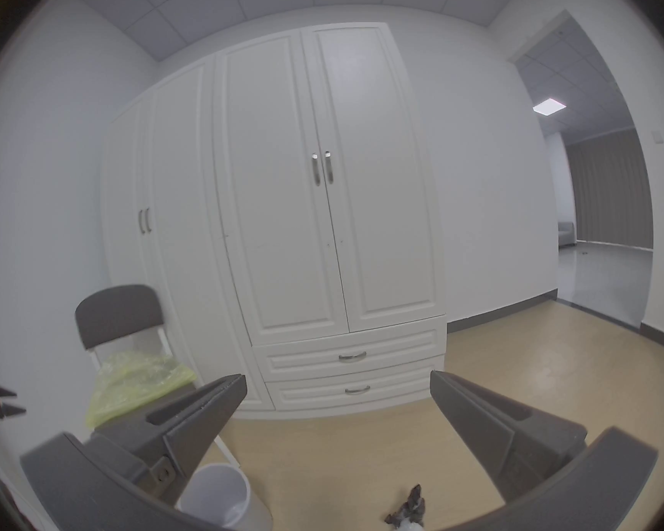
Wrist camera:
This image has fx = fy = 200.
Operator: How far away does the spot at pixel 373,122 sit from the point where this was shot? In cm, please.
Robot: 62.3 cm
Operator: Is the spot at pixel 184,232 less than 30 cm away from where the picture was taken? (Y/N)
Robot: N
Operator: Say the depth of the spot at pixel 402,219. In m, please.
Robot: 0.671 m
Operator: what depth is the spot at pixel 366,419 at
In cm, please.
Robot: 74.6 cm
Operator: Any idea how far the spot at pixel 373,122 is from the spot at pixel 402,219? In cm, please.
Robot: 36.8 cm
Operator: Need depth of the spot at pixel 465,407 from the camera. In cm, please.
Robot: 5.6 cm
